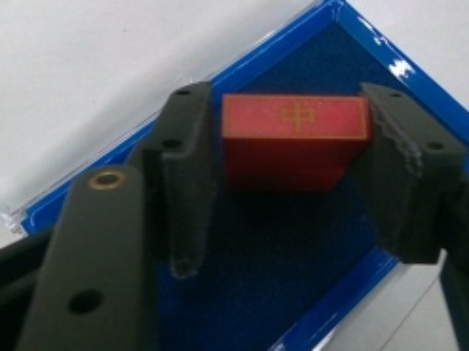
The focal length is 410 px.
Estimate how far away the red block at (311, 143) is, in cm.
8.3
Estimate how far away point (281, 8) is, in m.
0.17
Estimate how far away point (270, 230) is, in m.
0.12
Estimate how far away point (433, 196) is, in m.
0.07
